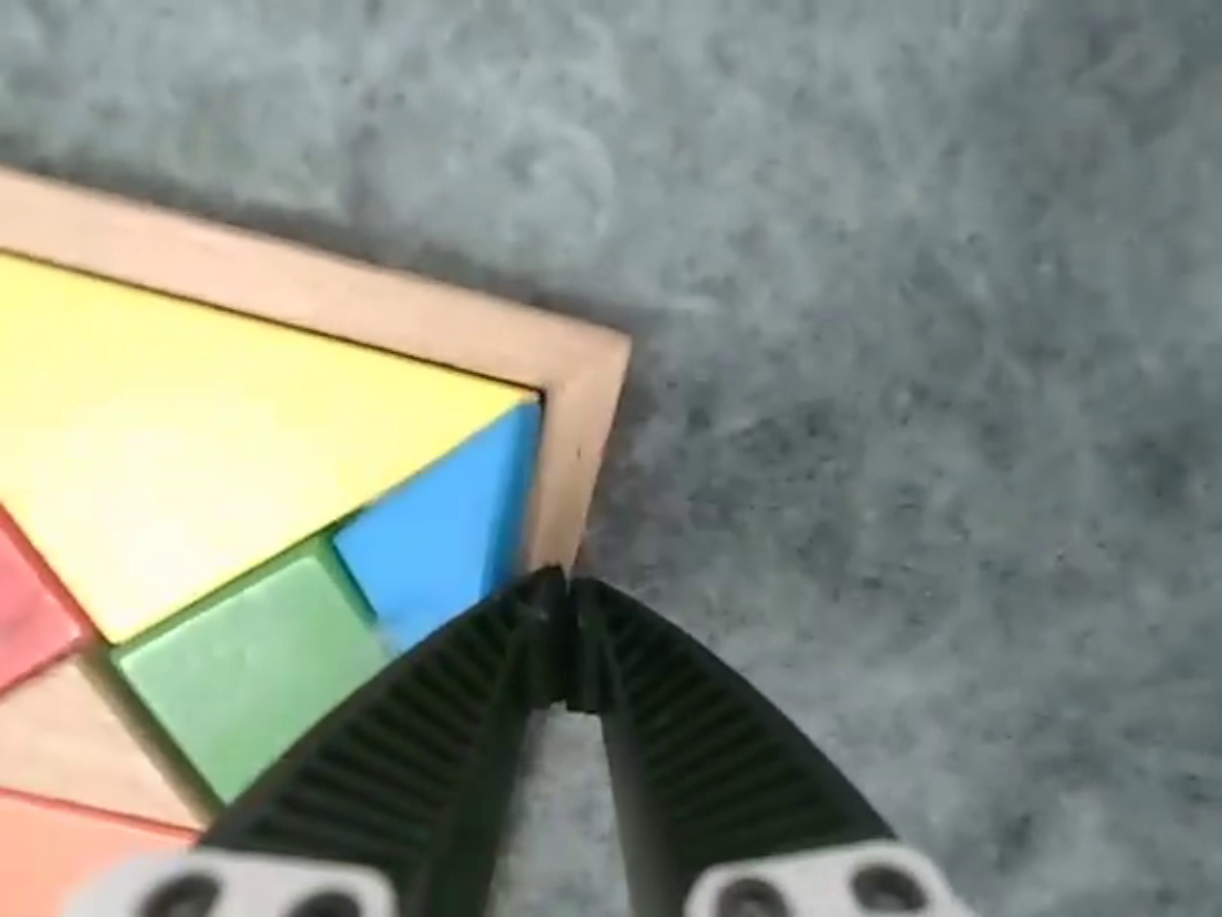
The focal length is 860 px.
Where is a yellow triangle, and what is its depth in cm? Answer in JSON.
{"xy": [184, 438], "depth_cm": 12.0}
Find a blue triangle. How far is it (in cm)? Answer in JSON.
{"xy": [434, 545], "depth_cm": 12.3}
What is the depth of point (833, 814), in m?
0.081
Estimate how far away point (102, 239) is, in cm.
11.4
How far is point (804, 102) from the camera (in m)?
0.114
